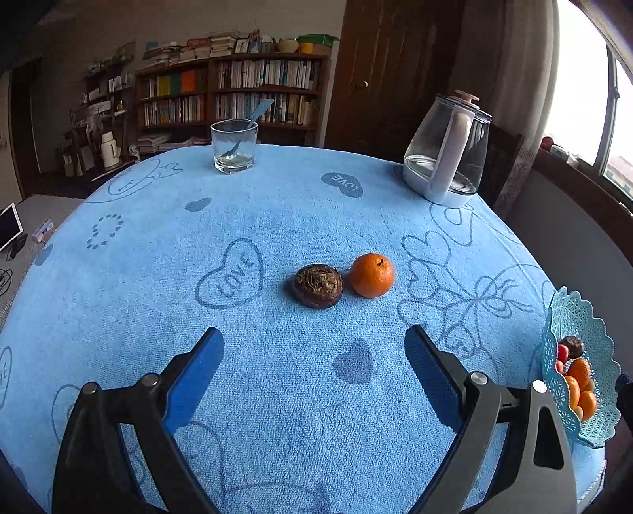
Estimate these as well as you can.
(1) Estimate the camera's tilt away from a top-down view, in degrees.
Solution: 46
